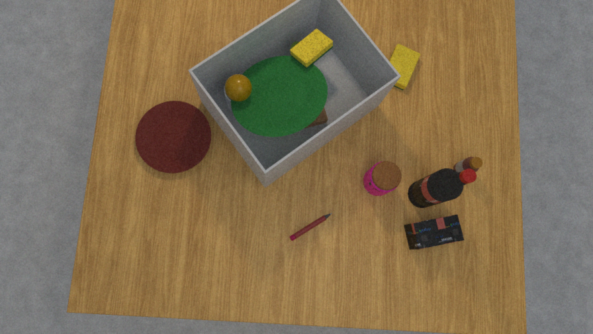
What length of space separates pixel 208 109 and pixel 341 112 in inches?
14.64

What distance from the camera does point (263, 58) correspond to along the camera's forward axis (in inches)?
49.54

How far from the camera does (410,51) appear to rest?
1290 millimetres

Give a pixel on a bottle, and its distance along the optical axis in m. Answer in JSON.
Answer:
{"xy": [439, 187], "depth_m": 1.040}

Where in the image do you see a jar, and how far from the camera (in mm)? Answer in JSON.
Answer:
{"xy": [382, 178], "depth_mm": 1134}

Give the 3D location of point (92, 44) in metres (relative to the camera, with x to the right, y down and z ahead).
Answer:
(-0.942, -0.565, 2.080)

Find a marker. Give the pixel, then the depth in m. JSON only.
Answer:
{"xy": [309, 226], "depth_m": 1.192}

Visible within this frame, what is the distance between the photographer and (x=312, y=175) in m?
1.23

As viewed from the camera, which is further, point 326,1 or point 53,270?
point 53,270

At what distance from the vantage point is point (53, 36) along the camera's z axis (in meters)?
2.07

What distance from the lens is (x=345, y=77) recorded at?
1291 mm

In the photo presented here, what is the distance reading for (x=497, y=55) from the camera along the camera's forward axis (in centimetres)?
134.1

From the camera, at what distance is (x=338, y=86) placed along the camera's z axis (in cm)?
128.5

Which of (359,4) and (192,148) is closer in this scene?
(192,148)

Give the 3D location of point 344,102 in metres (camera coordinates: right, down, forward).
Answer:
(0.136, -0.183, 1.277)

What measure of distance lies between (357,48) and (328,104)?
0.594 ft

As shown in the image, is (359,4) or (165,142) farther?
(359,4)

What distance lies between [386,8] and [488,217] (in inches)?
26.52

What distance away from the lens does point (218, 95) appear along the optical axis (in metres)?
1.26

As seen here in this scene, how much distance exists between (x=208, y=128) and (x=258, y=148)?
144mm

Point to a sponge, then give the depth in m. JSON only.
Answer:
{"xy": [404, 64], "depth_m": 1.281}
